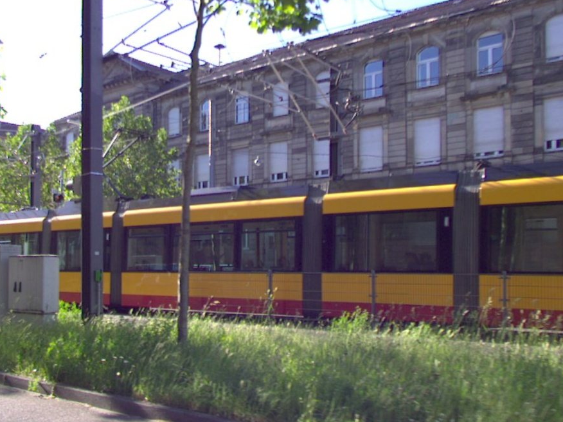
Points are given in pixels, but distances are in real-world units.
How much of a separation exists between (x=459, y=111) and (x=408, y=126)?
10.2ft

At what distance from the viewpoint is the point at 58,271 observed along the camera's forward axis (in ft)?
38.6

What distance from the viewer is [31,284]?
1168 cm

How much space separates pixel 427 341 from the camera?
282 inches

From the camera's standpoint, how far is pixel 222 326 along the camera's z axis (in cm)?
832

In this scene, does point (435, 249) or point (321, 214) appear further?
point (321, 214)

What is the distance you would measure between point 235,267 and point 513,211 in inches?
257

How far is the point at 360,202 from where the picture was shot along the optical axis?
1429 cm

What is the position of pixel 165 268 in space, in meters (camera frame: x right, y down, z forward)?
(-3.18, 1.53, 17.17)

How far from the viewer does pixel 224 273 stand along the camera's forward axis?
1606 cm

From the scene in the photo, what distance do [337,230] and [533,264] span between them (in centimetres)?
406

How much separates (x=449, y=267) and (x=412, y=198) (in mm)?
1590

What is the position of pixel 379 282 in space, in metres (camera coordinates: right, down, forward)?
(2.03, 1.50, 13.84)

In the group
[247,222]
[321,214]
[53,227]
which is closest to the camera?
[321,214]

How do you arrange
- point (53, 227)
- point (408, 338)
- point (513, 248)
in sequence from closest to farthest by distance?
point (408, 338)
point (513, 248)
point (53, 227)

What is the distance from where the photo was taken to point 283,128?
4456 cm

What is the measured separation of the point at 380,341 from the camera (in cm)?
771

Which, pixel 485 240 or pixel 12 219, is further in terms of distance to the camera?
pixel 12 219

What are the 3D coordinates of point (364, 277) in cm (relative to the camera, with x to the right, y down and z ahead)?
(173, 140, 1405)

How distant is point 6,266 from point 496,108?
30.6 metres

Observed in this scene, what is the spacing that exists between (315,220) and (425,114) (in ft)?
85.4

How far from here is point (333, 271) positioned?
1448 centimetres
